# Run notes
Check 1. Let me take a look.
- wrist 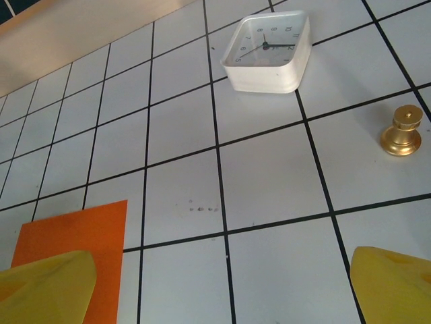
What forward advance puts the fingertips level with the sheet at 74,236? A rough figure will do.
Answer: 0.20 metres
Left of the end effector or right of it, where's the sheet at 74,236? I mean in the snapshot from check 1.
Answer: left
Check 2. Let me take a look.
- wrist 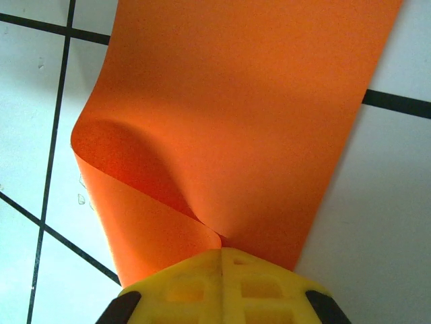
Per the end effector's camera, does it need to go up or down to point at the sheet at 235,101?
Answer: up
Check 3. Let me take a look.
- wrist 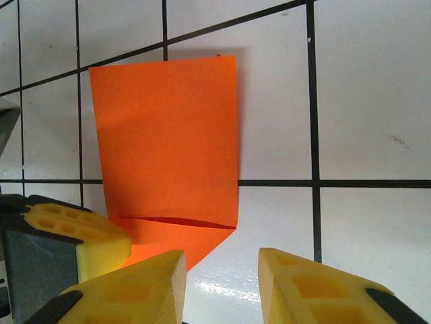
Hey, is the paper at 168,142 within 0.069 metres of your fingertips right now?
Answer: no
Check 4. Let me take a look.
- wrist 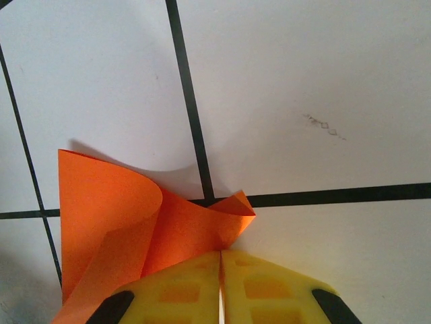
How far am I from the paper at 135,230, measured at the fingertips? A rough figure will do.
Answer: 0.04 metres
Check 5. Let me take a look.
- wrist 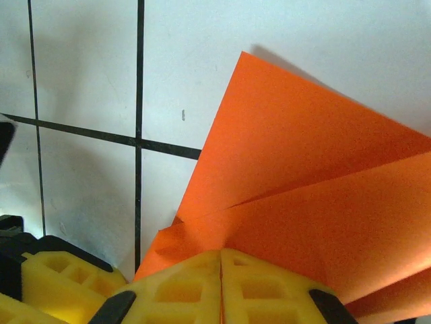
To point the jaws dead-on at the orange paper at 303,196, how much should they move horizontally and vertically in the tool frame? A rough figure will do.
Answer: right 0.02 metres / up 0.03 metres
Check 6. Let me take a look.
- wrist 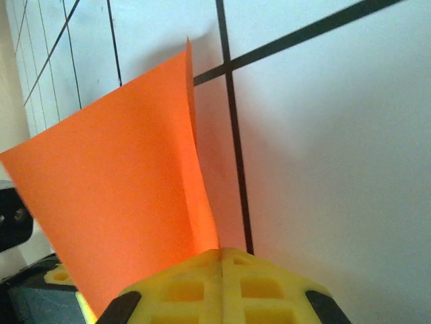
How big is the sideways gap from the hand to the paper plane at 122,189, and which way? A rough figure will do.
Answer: left 0.05 metres
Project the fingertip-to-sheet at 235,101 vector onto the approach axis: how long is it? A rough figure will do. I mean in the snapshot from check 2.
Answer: 0.02 metres
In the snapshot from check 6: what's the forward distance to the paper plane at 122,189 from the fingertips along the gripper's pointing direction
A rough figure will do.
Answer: 0.04 metres
